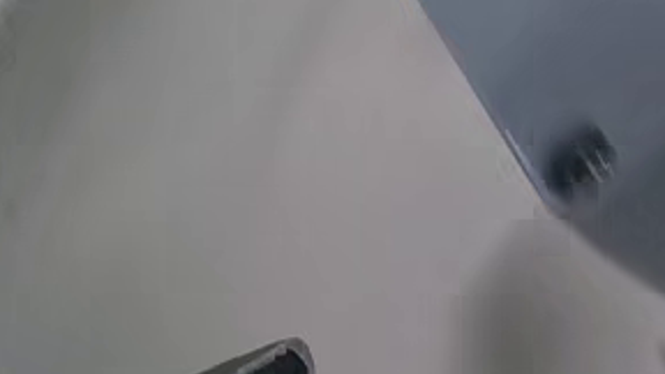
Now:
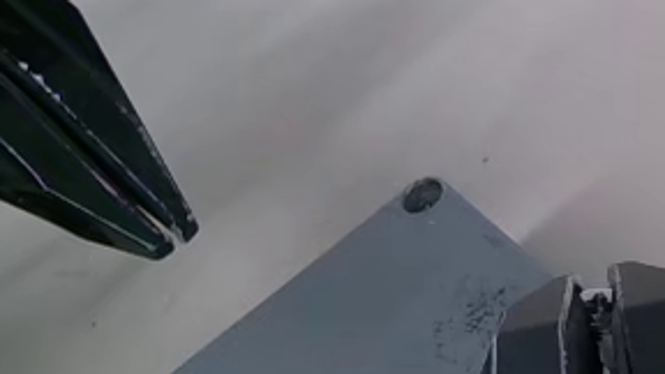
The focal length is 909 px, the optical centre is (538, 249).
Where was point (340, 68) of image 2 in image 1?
out of view
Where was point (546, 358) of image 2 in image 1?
on the gripper
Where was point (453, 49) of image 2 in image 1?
out of view
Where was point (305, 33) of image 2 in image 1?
out of view
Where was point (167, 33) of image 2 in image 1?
out of view
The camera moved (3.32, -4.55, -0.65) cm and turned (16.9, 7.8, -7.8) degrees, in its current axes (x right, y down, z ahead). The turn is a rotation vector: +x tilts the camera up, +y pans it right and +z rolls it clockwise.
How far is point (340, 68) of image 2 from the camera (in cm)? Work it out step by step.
Match in image 1: out of view, so can't triangulate
Estimated depth ≈ 25.7 cm
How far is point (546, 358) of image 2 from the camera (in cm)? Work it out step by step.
Match in image 1: it moves with the camera, so can't triangulate
Estimated depth ≈ 9.1 cm
